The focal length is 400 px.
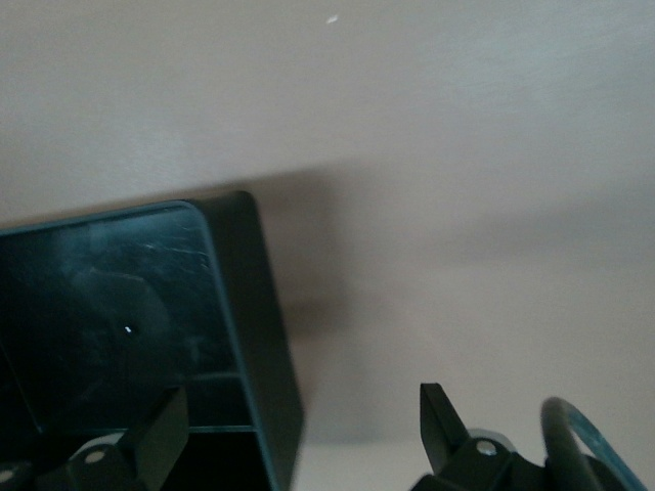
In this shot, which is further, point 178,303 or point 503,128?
point 178,303

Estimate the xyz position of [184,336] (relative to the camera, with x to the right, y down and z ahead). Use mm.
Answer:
(-127, 78, 346)

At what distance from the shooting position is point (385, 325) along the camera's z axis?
0.313m

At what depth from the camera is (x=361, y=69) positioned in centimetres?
26.4

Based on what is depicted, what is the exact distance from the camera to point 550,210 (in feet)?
0.877

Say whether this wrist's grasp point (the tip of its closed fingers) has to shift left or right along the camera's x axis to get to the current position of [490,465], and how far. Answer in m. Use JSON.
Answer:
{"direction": "right", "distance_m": 0.050}

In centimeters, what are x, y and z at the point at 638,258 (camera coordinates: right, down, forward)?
(20.8, 0.8, 26.5)

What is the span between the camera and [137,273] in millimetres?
334

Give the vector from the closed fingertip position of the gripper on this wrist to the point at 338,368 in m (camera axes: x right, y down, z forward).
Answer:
(0.018, 0.042, 0.167)

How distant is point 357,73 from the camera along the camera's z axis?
0.265 m

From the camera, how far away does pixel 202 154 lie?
0.302 meters

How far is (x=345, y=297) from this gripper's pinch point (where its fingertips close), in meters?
0.152

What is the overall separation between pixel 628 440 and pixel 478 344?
13.6cm

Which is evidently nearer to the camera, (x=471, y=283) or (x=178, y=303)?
(x=471, y=283)

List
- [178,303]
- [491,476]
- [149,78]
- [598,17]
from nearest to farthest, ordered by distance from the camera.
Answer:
[491,476], [598,17], [149,78], [178,303]

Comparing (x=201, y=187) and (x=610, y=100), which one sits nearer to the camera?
(x=610, y=100)

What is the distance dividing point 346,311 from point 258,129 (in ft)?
0.506

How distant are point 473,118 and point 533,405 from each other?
0.224 meters

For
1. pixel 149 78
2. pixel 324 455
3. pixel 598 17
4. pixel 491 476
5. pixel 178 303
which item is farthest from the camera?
pixel 324 455

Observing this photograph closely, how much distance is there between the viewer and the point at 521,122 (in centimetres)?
25.6

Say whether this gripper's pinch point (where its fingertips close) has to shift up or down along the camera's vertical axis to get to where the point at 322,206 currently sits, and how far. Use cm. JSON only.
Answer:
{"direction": "up", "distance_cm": 9.0}

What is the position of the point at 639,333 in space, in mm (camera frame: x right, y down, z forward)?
(220, 62, 279)

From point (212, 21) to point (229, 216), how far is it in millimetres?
144

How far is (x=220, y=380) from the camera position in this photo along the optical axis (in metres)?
0.352

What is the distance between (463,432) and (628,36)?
0.831 feet

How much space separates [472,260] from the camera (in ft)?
0.940

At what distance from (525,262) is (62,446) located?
1.509 feet
